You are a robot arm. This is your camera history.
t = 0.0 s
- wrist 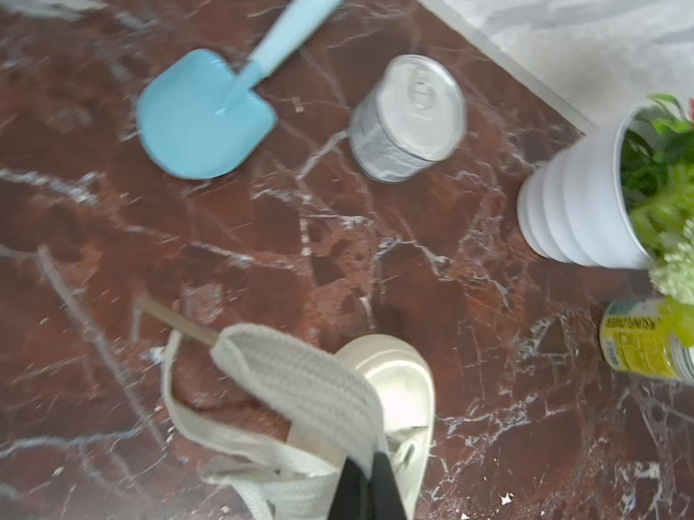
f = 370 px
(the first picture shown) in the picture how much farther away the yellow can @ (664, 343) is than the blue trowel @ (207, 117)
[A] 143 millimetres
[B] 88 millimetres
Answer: [B] 88 millimetres
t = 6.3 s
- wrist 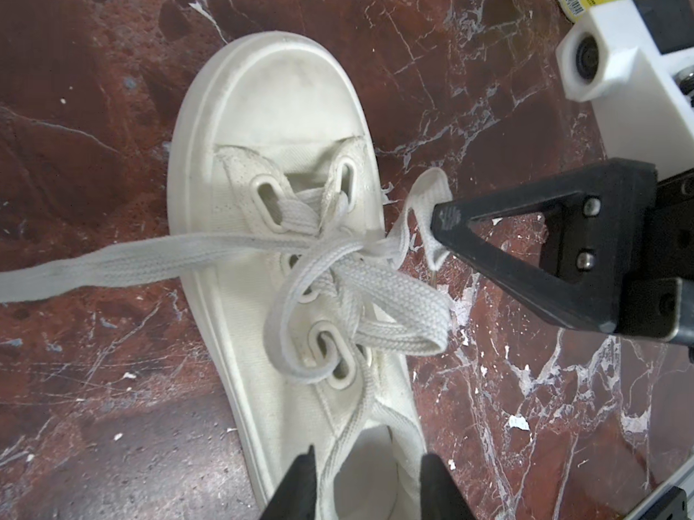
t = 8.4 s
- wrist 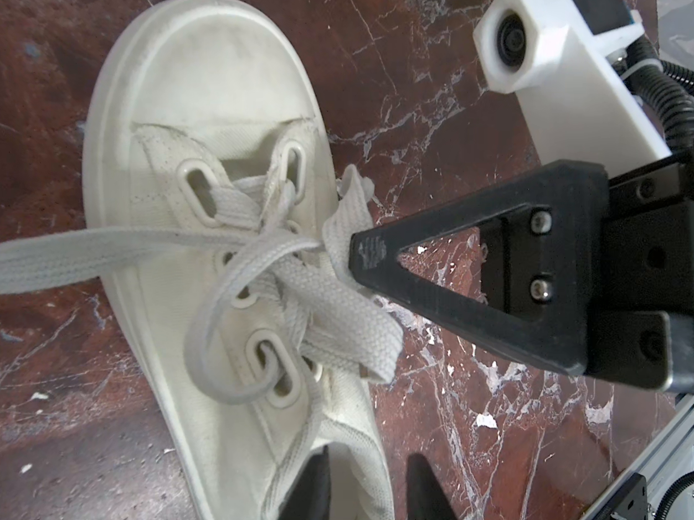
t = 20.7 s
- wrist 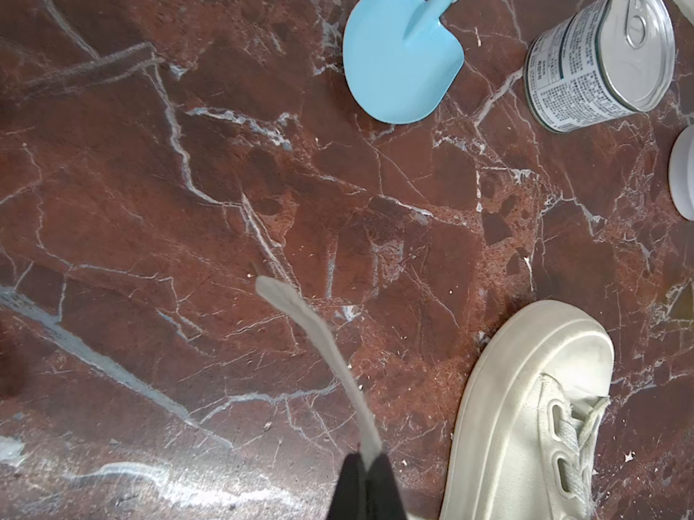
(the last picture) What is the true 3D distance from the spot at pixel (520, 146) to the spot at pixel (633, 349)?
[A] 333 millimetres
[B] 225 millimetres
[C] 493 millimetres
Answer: [B] 225 millimetres
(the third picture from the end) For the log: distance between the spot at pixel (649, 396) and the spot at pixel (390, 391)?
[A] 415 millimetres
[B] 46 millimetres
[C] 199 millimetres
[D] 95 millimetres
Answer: [A] 415 millimetres
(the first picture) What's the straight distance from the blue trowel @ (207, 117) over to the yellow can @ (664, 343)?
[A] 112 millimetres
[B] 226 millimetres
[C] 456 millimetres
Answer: [C] 456 millimetres
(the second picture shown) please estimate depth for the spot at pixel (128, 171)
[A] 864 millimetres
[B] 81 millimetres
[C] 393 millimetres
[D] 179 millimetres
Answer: [D] 179 millimetres
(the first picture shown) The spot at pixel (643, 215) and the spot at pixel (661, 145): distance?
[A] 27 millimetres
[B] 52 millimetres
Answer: [B] 52 millimetres
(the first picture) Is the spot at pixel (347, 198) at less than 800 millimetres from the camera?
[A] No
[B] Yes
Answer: [B] Yes
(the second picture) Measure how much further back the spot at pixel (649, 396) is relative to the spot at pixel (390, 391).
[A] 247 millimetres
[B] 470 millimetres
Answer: [A] 247 millimetres
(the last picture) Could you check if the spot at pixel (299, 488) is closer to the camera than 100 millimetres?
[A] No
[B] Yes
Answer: [A] No
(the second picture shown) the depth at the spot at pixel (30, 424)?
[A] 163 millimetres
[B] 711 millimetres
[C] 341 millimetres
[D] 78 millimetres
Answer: [A] 163 millimetres
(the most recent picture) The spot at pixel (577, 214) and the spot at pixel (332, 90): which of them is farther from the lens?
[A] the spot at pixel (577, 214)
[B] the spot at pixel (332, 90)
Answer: [A] the spot at pixel (577, 214)
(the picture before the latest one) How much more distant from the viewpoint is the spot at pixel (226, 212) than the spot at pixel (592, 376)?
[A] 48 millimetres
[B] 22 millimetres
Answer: [B] 22 millimetres
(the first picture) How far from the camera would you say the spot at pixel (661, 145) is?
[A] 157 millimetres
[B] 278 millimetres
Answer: [B] 278 millimetres
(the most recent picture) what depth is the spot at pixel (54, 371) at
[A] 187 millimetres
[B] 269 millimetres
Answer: [A] 187 millimetres
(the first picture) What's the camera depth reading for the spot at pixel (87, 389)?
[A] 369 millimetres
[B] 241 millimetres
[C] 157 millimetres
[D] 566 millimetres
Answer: [B] 241 millimetres
